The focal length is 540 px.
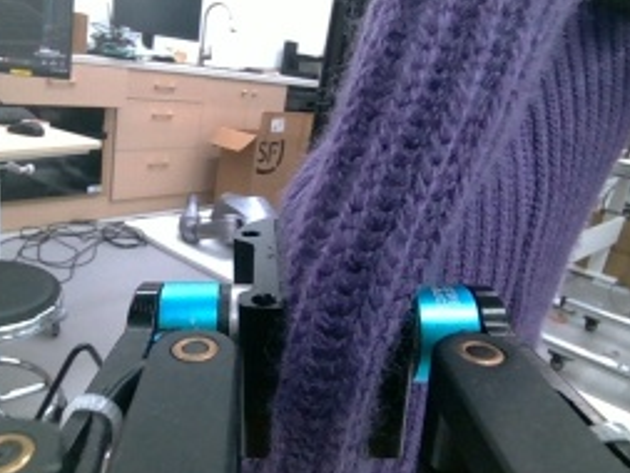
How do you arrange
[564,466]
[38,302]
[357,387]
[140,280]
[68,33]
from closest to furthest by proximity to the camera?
[564,466] → [357,387] → [38,302] → [68,33] → [140,280]

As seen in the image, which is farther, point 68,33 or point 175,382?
point 68,33

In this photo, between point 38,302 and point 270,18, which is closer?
point 38,302

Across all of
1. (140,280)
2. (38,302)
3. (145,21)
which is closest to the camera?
(38,302)

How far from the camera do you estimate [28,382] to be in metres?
1.41

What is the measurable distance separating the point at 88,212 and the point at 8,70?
125.8 centimetres

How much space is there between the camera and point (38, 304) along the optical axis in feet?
3.40

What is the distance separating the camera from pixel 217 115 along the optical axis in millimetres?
3220

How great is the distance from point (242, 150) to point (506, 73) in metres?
3.06

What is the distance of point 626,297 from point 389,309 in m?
3.43

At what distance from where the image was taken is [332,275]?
8.6cm

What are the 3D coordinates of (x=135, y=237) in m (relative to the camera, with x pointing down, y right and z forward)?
(0.007, -0.930, 2.705)

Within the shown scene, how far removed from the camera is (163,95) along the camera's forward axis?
286.0 cm

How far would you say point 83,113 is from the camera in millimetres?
2573

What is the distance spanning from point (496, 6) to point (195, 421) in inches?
2.97

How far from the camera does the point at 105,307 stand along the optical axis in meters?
1.97

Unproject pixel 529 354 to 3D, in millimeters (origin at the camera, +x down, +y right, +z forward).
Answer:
(17, 30, 79)

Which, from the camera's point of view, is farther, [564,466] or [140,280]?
[140,280]

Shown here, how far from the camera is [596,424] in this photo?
70 mm

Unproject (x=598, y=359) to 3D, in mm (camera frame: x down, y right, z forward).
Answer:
(483, 1096, 2241)

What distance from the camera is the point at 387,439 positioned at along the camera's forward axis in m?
0.09

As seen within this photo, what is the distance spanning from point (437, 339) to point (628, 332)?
2.97 meters

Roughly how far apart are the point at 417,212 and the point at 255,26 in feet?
12.73
